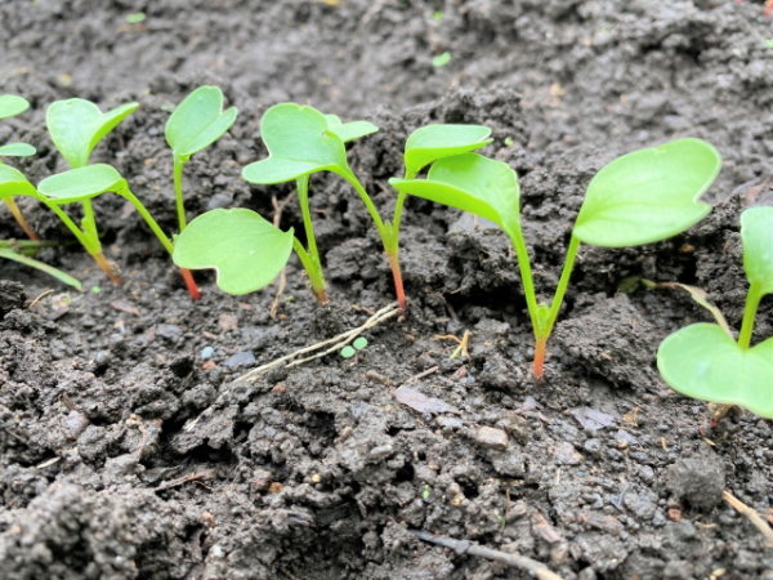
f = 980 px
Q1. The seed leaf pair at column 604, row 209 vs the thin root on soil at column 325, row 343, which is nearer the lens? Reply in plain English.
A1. Checking the seed leaf pair at column 604, row 209 against the thin root on soil at column 325, row 343, the one with less depth is the seed leaf pair.

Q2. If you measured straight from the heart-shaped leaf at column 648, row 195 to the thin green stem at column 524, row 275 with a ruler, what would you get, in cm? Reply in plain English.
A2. distance from the heart-shaped leaf at column 648, row 195 to the thin green stem at column 524, row 275 is roughly 2.2 cm

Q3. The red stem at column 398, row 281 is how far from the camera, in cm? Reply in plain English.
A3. In this image, the depth of the red stem at column 398, row 281 is roughly 16.8 cm.

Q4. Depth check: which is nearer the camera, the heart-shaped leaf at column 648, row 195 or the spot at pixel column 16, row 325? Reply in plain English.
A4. Out of the heart-shaped leaf at column 648, row 195 and the spot at pixel column 16, row 325, closest to the camera is the heart-shaped leaf at column 648, row 195.

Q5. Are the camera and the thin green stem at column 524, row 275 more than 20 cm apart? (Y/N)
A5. N.

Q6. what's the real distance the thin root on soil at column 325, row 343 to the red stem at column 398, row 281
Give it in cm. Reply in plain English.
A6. A straight line from the thin root on soil at column 325, row 343 to the red stem at column 398, row 281 would be 1.6 cm long.

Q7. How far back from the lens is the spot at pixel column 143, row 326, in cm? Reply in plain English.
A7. The image puts the spot at pixel column 143, row 326 at a depth of 17.6 cm.

